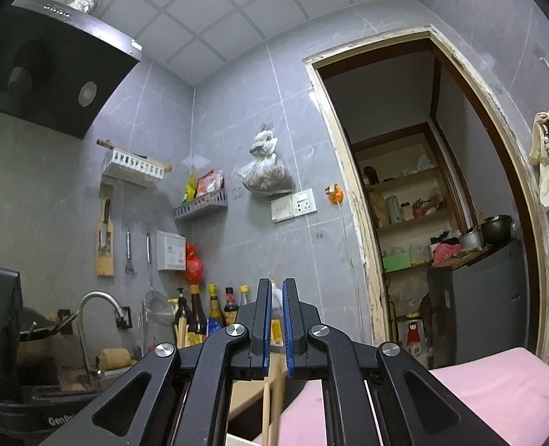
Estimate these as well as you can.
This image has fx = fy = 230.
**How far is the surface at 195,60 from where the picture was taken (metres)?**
1.125

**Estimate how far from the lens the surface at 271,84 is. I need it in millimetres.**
1002

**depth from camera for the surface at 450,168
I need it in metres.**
1.494

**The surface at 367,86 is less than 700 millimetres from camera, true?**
nope

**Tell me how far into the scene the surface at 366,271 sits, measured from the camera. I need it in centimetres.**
69.1

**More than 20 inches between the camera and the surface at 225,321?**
yep

